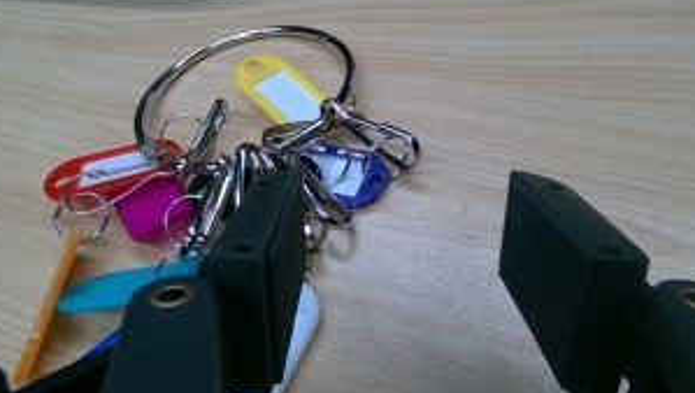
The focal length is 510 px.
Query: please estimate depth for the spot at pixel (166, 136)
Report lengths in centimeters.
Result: 19.5 cm
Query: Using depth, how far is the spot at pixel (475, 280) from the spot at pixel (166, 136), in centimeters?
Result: 12.8 cm
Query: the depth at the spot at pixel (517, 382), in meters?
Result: 0.119 m
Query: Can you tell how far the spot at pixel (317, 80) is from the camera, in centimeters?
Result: 19.7 cm
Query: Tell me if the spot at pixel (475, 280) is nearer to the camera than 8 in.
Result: Yes
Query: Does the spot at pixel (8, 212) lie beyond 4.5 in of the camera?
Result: Yes
